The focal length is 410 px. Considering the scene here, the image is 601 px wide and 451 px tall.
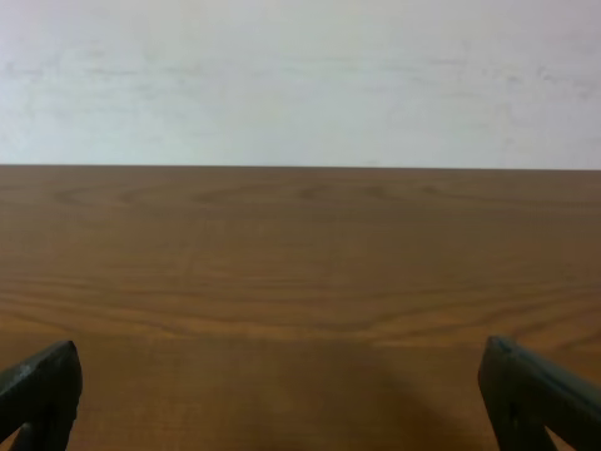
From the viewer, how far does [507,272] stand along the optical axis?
1.295ft

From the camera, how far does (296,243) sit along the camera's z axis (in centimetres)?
43.1

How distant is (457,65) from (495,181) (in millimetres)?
159

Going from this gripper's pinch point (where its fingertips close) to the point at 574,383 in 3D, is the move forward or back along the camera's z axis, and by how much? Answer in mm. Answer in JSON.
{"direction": "back", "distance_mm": 22}

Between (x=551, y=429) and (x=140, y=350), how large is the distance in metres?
0.290

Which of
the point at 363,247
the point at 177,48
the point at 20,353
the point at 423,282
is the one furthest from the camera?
the point at 177,48

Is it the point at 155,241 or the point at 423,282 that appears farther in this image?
the point at 155,241

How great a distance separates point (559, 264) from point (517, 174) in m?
0.200

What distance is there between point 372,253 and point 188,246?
0.627 feet

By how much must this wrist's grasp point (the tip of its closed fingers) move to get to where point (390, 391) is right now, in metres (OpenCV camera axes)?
(0.067, 0.079, 0.187)

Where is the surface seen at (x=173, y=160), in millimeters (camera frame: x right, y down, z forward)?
(-188, -95, 591)

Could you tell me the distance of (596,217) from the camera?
1.569 ft

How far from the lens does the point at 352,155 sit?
1.877 feet

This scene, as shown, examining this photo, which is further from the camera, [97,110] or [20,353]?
[97,110]

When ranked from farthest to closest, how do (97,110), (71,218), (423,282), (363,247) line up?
(97,110), (71,218), (363,247), (423,282)

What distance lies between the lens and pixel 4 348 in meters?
0.301

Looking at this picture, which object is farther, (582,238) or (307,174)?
(307,174)

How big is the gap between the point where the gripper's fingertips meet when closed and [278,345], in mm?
227

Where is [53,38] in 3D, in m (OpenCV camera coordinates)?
(-0.329, -0.249, 0.516)

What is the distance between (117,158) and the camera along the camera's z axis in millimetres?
594

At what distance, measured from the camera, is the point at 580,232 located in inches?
17.84

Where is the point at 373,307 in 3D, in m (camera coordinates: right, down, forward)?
(0.062, 0.070, 0.351)

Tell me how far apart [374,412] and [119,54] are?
0.519 m

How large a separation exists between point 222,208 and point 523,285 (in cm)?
32.8

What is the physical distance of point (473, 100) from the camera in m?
0.525

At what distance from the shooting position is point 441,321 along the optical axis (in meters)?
0.339

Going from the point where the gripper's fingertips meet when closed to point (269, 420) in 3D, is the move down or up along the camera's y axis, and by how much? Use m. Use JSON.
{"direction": "down", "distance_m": 0.091}
